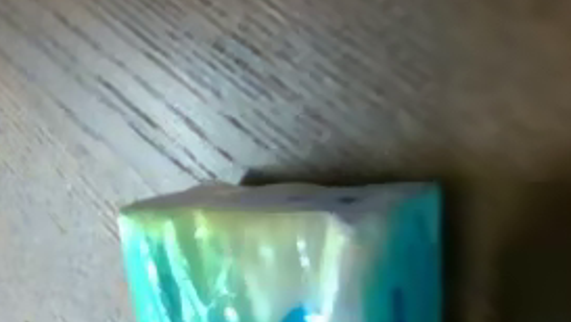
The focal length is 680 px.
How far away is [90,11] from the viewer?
15.7cm

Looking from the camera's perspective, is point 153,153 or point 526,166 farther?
point 153,153

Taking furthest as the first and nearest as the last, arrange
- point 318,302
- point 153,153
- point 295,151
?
point 153,153 > point 295,151 > point 318,302

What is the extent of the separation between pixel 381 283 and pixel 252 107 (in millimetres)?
53

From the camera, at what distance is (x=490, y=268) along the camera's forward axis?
0.104 meters

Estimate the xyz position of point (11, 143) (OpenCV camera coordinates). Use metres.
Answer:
(-0.076, -0.005, 0.191)

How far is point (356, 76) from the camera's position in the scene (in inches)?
4.49

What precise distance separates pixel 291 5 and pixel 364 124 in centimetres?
2.5

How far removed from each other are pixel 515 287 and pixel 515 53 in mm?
35

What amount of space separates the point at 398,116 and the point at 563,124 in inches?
1.03

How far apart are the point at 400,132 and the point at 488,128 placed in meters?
0.015

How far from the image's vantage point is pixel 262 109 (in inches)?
5.07

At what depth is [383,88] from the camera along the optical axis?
0.365 ft

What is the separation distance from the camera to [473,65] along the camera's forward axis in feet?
0.331

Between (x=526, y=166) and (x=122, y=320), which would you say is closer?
(x=526, y=166)

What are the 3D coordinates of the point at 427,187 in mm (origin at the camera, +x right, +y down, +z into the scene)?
(22, 4, 103)

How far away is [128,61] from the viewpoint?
0.497ft

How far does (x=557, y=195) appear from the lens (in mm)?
96

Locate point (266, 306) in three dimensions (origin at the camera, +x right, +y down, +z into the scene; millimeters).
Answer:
(-3, 20, 93)

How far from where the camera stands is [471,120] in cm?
10.2

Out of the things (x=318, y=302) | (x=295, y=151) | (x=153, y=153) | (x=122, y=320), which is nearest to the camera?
(x=318, y=302)

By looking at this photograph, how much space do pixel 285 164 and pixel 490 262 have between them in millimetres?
42

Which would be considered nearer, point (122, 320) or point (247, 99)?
point (247, 99)
